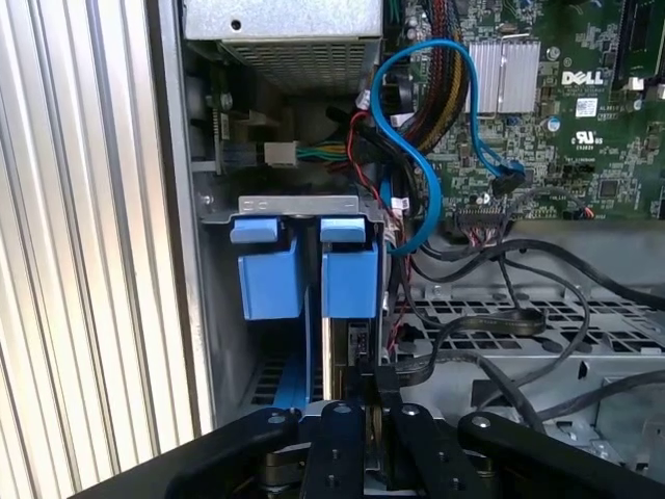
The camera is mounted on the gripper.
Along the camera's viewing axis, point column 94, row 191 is 312 millimeters out.
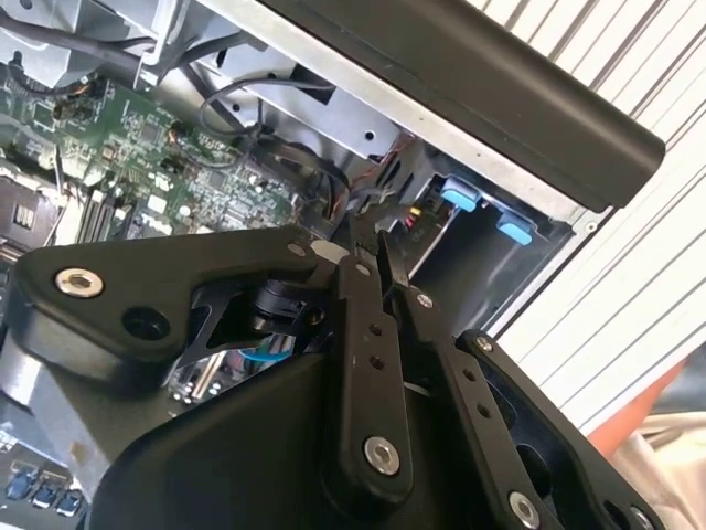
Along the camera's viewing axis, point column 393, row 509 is 60 millimeters out.
